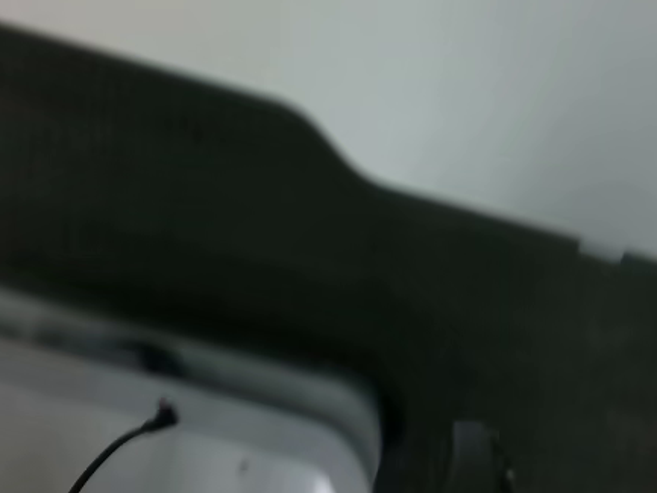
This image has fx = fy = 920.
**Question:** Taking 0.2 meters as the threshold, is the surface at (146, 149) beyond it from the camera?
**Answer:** yes

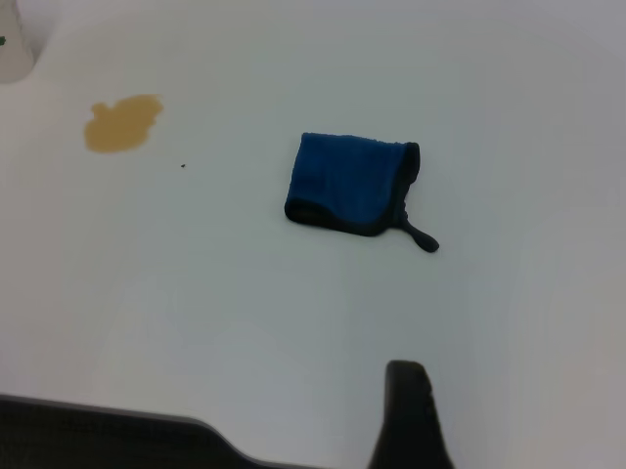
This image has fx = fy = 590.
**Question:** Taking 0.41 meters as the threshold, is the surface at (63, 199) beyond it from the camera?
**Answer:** yes

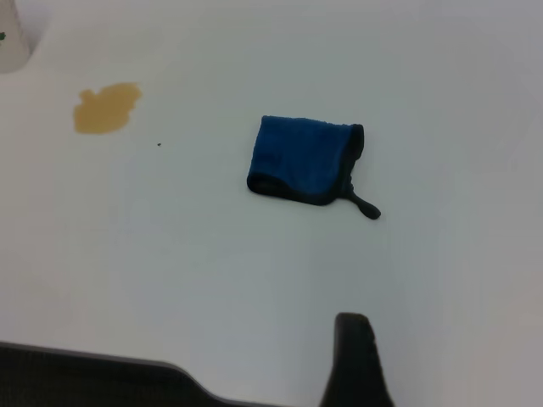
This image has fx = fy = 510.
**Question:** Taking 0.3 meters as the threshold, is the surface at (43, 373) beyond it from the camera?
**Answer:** yes

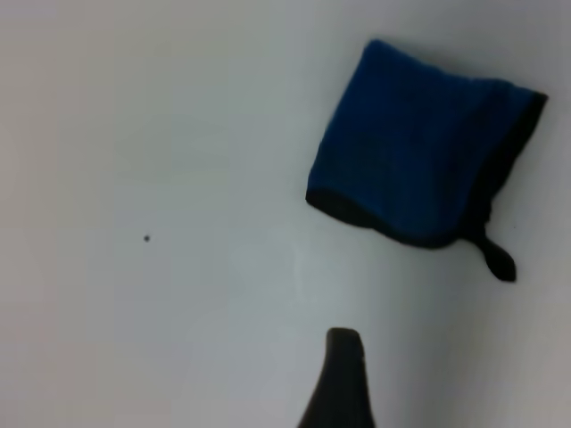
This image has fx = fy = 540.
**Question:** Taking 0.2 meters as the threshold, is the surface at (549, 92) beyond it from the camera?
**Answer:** yes

